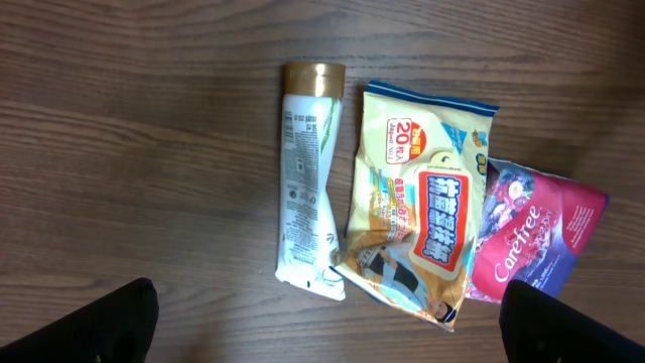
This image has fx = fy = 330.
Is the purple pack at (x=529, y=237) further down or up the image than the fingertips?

up

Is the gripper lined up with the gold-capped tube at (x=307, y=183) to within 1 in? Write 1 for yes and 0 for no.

0

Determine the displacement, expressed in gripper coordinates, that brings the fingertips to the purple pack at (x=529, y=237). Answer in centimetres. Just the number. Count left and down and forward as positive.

(-18.5, 9.9, 16.9)

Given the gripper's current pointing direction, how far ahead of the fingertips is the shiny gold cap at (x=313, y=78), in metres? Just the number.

0.184

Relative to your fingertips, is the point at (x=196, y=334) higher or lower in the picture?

lower

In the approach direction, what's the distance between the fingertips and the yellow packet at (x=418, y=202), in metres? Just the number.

0.180

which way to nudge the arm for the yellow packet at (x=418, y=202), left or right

right

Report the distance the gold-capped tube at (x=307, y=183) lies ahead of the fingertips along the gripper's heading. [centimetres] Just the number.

16.8

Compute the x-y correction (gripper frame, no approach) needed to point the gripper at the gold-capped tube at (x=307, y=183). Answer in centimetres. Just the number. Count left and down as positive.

(1.2, 4.5)

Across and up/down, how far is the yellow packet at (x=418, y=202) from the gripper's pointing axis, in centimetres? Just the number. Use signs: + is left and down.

(-8.4, 7.0)

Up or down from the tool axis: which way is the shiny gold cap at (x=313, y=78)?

up

